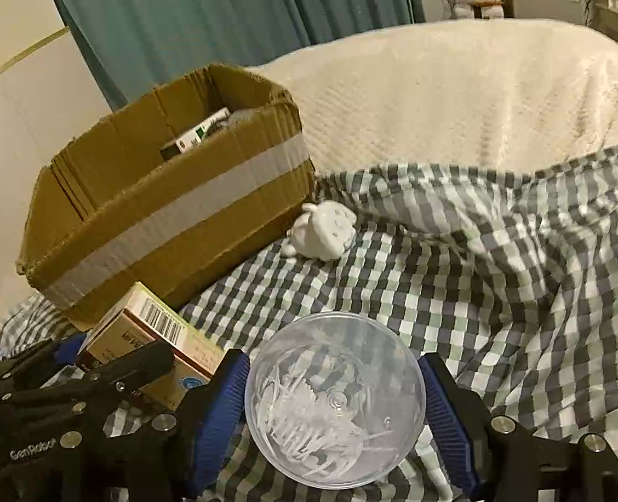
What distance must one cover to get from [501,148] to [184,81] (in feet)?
1.308

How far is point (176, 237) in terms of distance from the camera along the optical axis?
265 mm

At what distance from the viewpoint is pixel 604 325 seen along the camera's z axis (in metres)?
0.128

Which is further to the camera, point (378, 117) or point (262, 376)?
point (378, 117)

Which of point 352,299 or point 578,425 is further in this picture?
point 352,299

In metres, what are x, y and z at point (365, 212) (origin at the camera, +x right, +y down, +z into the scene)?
(0.051, -0.035, 0.303)

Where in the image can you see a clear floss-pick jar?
(335, 406)

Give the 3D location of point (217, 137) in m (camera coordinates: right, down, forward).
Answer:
(-0.070, -0.086, 0.242)

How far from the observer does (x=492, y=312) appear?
8.08 inches

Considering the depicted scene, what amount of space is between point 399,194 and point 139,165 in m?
0.353

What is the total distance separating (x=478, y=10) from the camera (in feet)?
4.020

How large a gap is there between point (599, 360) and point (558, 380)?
0.027 meters

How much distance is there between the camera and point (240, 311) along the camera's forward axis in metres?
0.300

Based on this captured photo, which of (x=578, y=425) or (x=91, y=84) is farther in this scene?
(x=91, y=84)

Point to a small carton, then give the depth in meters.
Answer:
(146, 340), 0.179 meters

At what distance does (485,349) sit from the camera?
0.628 ft

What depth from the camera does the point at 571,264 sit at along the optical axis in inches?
6.20

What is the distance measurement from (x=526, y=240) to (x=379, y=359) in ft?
0.470

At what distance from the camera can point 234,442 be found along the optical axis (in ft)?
0.706
